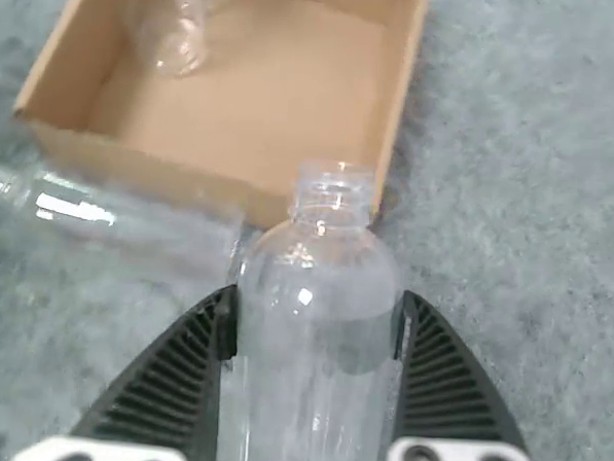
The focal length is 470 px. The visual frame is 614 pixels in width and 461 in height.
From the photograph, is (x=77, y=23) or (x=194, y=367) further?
(x=77, y=23)

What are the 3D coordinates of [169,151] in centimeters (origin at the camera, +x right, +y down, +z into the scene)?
(-7.3, -4.2, 24.5)

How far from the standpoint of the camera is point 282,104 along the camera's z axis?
0.848 ft

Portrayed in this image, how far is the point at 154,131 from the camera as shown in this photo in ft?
0.813

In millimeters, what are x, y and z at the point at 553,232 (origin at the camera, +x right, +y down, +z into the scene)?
(139, 1, 265)

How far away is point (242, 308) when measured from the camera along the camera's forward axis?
128 mm

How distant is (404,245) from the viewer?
250 mm

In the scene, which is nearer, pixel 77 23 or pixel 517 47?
pixel 77 23

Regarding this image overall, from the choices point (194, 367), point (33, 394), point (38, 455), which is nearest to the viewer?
point (38, 455)

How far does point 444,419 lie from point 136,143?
0.210m

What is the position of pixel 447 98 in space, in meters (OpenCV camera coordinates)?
(0.084, -0.079, 0.280)

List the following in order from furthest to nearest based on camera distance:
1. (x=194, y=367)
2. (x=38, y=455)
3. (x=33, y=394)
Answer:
(x=33, y=394) > (x=194, y=367) > (x=38, y=455)

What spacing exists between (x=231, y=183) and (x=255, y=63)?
94mm

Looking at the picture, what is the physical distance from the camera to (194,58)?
0.262m

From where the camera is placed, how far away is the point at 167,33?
261 millimetres

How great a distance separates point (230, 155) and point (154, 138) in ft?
0.136

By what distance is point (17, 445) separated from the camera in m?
0.201

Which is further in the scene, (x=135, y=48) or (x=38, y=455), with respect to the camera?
(x=135, y=48)

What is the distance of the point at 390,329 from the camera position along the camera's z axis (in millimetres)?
128

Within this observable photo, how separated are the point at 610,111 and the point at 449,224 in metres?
0.136

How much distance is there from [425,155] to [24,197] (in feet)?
0.705

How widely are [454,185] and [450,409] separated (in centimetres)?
19.3

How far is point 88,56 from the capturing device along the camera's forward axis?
0.225 meters
